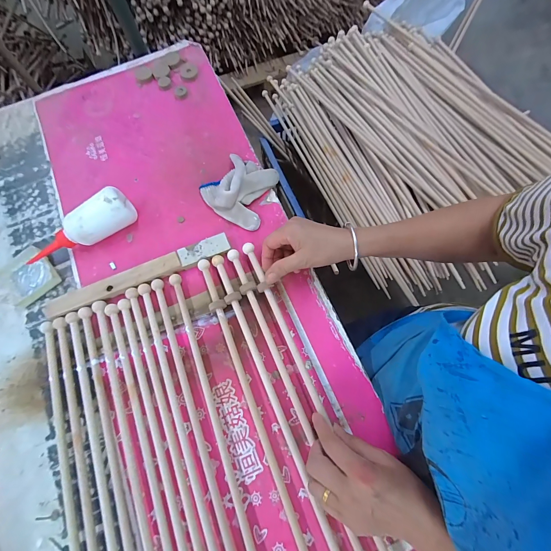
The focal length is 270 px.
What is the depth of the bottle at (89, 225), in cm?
43.2
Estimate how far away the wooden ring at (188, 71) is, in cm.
55.0
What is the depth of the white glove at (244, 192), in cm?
45.6
